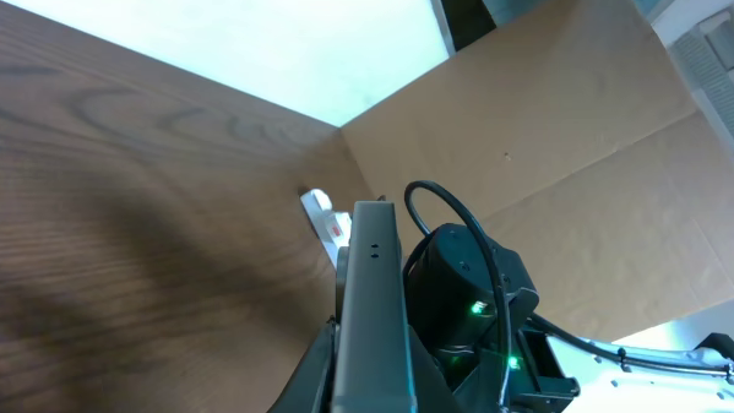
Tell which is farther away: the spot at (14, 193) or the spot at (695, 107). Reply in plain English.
The spot at (695, 107) is deeper.

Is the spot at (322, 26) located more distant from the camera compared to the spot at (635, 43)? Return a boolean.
False

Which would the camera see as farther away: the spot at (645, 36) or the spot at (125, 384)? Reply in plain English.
The spot at (645, 36), by depth.

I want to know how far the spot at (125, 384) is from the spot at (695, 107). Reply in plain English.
approx 1.129 m

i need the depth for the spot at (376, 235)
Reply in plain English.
The camera is 0.111 m from the spot at (376, 235).

